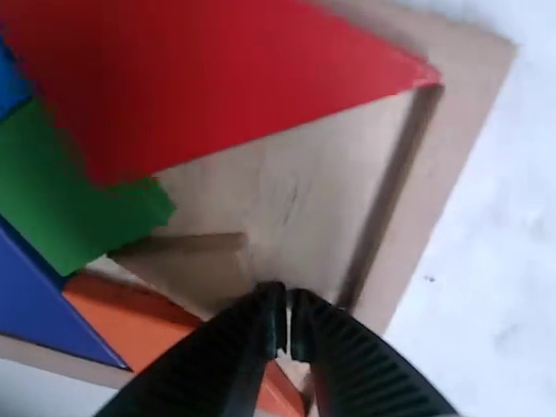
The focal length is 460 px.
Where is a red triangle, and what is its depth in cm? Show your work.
Position in the image: (163, 73)
Edges: (36, 81), (436, 81)
Span in the image = 436 - 36 = 400 px
True span ≈ 7.2 cm
Distance = focal length × true span / span in the image = 460 × 7.2 / 400 = 8.3 cm
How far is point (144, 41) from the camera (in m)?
0.080
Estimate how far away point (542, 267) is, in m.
0.107
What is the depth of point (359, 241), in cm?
10.8
